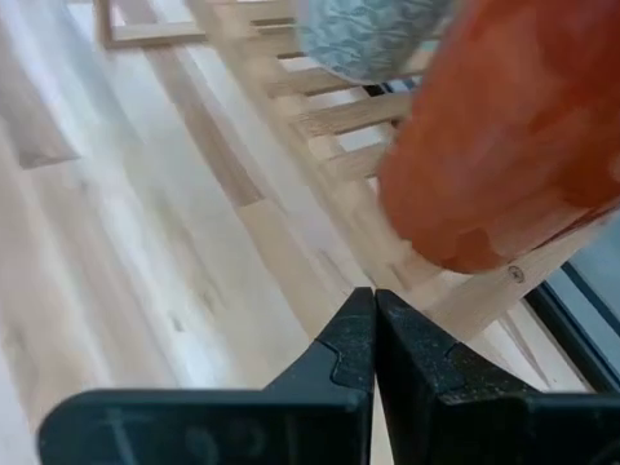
**Question:** Out of the spot at [603, 173] and the spot at [66, 348], which one is the farther away?
**Answer:** spot at [66, 348]

**Question:** Distance of the red mug near [549, 129] from the lens? I need it in metres. Digits only.
**Answer:** 0.11

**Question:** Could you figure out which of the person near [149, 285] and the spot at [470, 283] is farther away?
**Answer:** Not in this picture

**Question:** The spot at [252, 94] or the spot at [421, 333], farther from camera?
**Answer:** spot at [252, 94]

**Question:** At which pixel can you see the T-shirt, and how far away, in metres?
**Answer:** Not in the image

